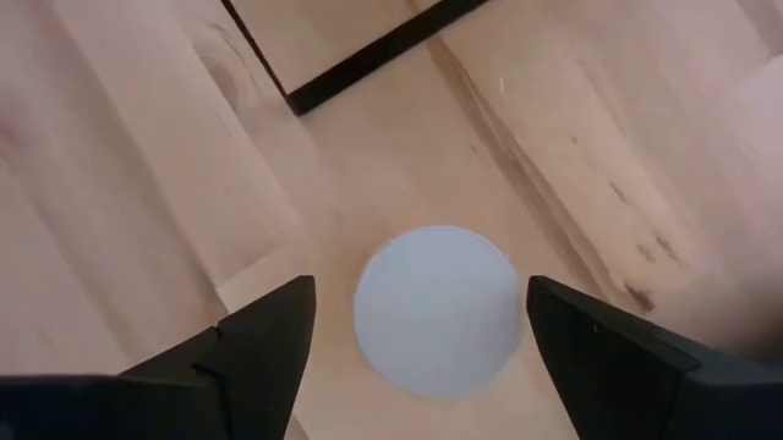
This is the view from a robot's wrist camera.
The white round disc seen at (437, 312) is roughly 0.046 m across.
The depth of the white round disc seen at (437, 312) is 0.110 m.
